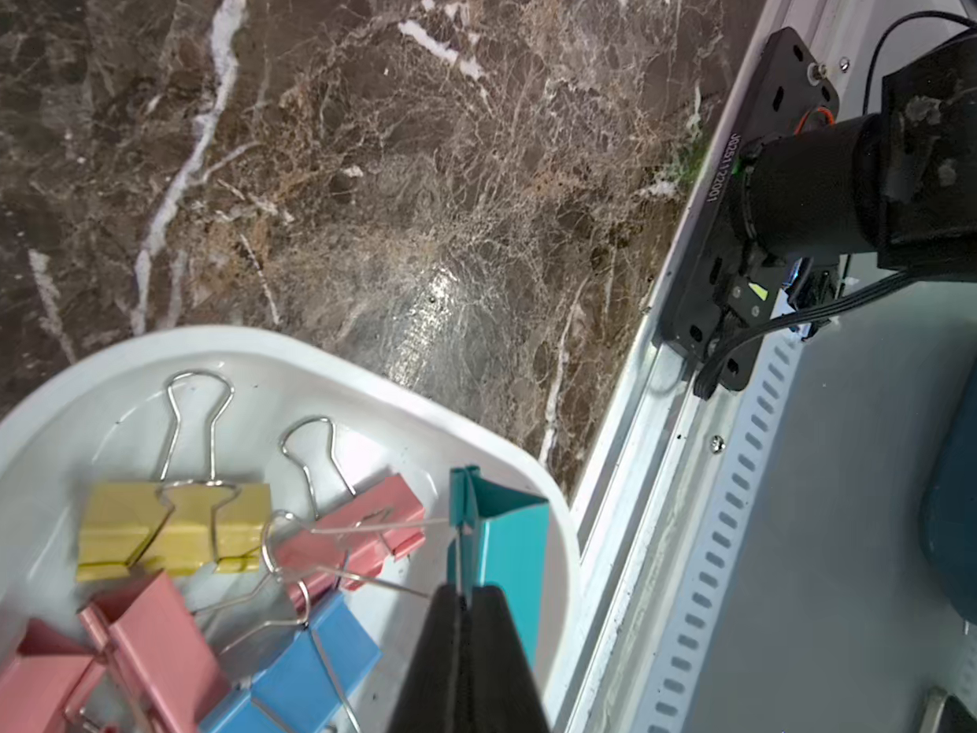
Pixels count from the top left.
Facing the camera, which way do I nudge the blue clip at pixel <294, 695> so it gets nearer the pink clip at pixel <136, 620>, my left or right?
right
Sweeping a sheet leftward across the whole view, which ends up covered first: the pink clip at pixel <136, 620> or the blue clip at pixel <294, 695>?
the blue clip
